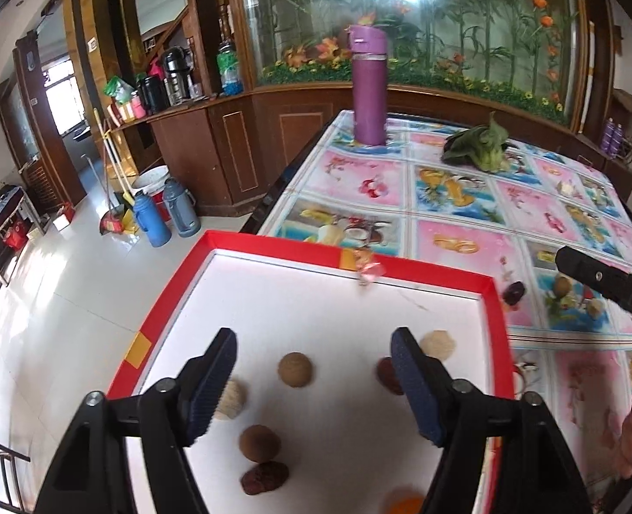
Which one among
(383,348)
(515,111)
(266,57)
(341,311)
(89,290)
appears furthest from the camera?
(89,290)

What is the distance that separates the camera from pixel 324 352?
7.05 inches

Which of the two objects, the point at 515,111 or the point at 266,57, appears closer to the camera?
the point at 515,111

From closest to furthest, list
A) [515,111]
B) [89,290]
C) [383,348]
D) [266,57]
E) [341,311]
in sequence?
[383,348]
[341,311]
[515,111]
[266,57]
[89,290]

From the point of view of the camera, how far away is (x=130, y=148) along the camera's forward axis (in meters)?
1.429

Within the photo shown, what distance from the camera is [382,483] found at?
112 mm

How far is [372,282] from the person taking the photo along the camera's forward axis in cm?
22.3

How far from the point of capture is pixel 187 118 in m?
1.132

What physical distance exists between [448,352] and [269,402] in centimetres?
12.6

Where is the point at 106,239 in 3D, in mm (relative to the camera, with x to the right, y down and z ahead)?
(-1619, -146, 1601)

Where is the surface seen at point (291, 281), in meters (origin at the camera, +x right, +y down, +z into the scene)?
(-0.021, 0.020, 0.224)

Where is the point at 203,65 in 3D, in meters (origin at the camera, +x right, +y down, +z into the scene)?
(-0.582, -1.013, 1.045)

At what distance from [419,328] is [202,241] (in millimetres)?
198

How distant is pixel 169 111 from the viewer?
1.121 m

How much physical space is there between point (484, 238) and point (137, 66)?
2.198m

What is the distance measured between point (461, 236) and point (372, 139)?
0.871 feet

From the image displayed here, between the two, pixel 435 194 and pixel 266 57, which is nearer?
pixel 435 194

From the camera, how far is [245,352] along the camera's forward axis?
0.179 metres

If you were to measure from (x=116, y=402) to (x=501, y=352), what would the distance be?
223 mm

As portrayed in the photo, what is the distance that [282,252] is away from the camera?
0.230 metres

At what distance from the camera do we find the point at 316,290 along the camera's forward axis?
0.218m

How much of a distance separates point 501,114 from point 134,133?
222.4 centimetres

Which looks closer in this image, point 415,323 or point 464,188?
point 415,323
